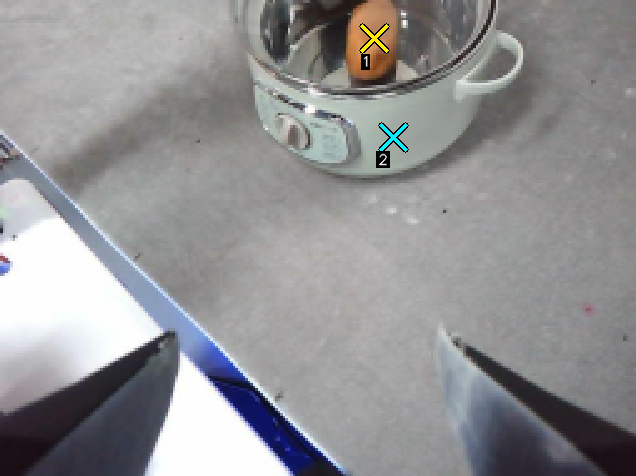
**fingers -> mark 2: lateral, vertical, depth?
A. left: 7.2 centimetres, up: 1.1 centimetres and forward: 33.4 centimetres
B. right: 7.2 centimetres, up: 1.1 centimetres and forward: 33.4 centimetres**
B.

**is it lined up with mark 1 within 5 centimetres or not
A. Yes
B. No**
B.

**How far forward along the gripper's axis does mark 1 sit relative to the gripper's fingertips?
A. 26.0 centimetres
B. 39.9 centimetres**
B.

